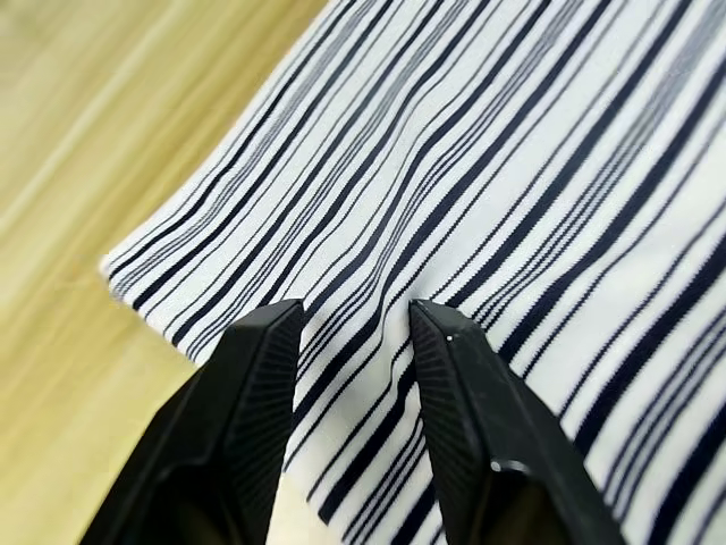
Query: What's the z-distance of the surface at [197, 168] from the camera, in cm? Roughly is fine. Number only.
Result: 16
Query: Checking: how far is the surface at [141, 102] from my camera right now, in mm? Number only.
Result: 205
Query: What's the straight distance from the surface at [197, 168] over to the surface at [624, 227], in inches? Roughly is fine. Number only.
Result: 7
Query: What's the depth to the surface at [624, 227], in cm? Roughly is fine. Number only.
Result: 9
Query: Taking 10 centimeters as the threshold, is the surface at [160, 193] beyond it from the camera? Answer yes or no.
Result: Yes.
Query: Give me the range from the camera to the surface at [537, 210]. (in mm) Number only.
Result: 99
